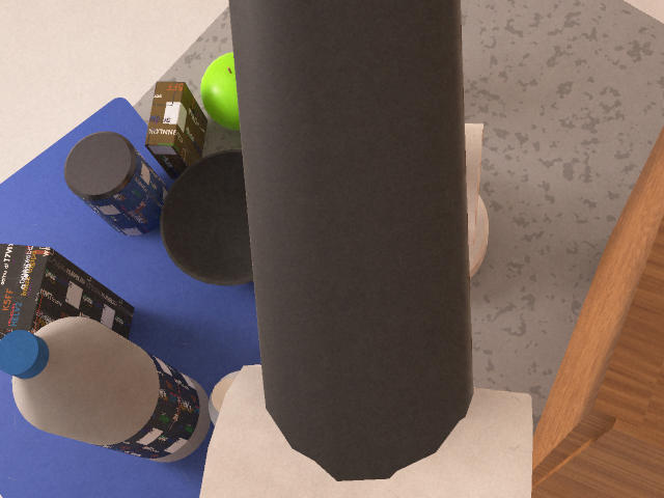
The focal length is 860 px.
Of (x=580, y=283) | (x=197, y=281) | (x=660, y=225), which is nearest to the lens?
(x=660, y=225)

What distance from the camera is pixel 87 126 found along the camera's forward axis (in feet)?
3.21

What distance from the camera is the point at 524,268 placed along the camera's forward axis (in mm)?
852

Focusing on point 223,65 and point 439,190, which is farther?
point 223,65

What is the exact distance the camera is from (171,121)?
2.832 feet

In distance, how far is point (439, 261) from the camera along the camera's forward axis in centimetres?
28.3

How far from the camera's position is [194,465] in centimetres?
83.5

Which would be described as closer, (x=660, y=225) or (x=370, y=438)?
(x=370, y=438)

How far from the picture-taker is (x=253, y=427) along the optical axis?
30.5 centimetres

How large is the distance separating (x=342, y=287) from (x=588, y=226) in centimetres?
63.5

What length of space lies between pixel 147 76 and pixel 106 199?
1.14 meters

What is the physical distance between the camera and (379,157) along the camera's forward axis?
26.6cm

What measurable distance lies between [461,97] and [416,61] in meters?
0.03

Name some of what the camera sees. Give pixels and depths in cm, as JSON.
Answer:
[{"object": "bottle", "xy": [104, 390], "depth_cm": 61.6}, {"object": "can", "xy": [115, 183], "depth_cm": 82.3}, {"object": "box", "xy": [175, 128], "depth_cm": 86.0}]

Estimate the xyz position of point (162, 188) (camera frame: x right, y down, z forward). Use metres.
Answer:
(-0.180, -0.064, 0.906)

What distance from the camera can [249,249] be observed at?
89.6 cm

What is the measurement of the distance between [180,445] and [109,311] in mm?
149

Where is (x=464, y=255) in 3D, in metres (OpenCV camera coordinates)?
(0.046, 0.002, 0.299)
